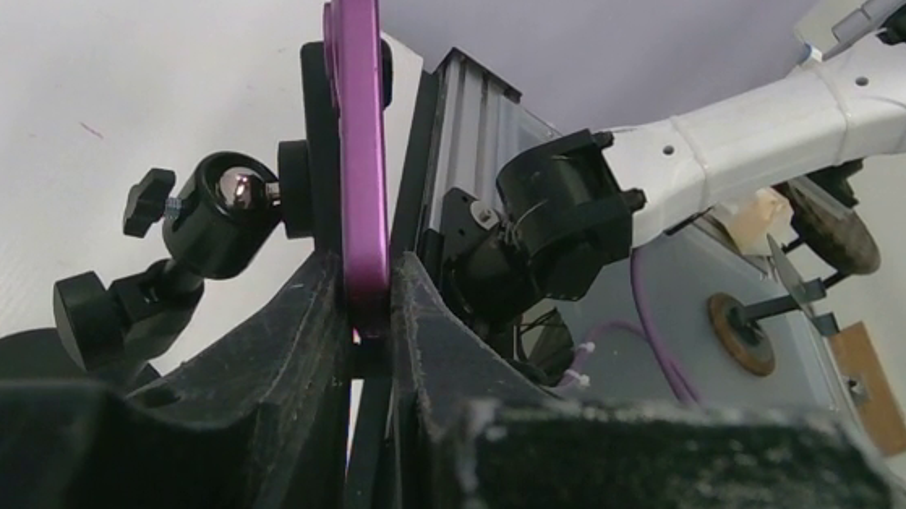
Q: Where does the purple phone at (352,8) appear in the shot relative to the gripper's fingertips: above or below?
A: Above.
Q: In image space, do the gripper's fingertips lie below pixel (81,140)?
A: Yes.
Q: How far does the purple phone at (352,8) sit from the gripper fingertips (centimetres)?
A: 5.2 cm.
